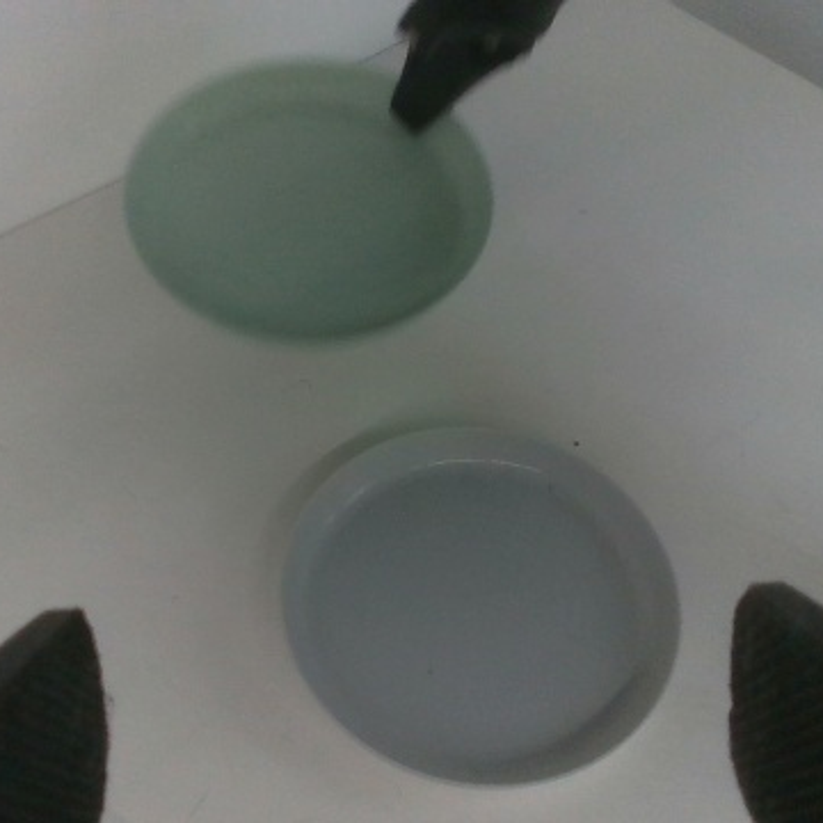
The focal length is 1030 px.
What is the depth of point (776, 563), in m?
0.534
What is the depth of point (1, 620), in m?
0.504
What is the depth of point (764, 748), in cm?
11.0
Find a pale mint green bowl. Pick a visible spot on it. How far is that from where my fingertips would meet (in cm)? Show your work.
Where the fingertips would meet: pixel (424, 681), depth ≈ 11.9 cm
Pale mint green bowl: pixel (312, 216), depth ≈ 53.6 cm
Ahead = object depth - fingertip depth = 53.6 - 11.9 = 41.7 cm
Right of the fingertips ≈ -4.4 cm
Down from the fingertips ≈ -13.3 cm
Total distance = sqrt(ahead^2 + right^2 + down^2) = sqrt(41.7^2 + (-4.4)^2 + (-13.3)^2) = 44.0 cm
